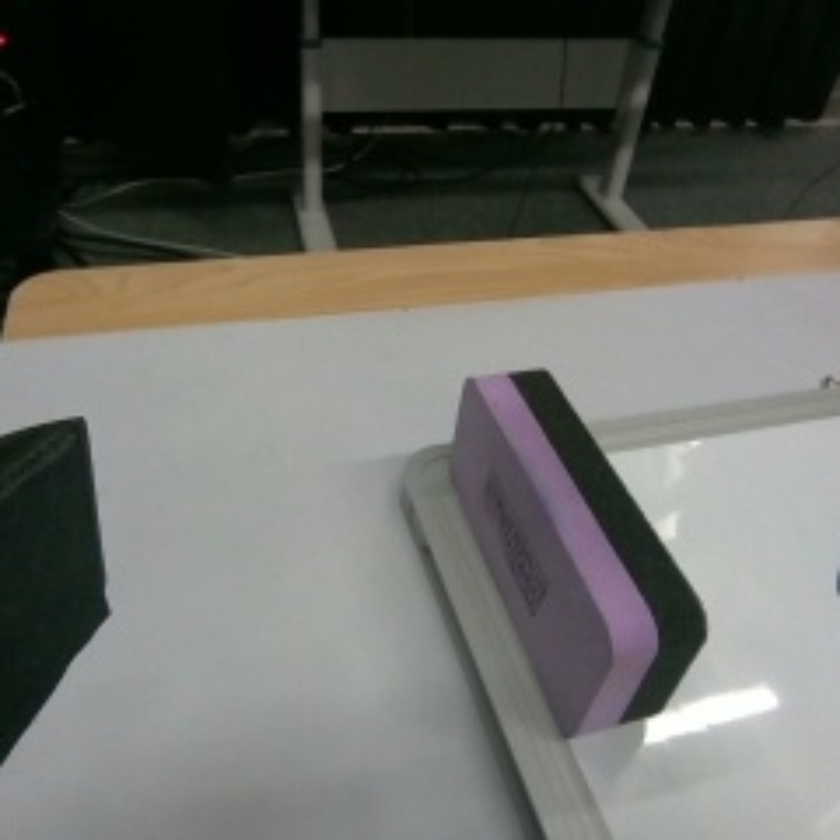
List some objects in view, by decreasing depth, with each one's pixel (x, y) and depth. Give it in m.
1. white metal stand: [645, 50]; 1.665 m
2. purple whiteboard eraser: [607, 621]; 0.184 m

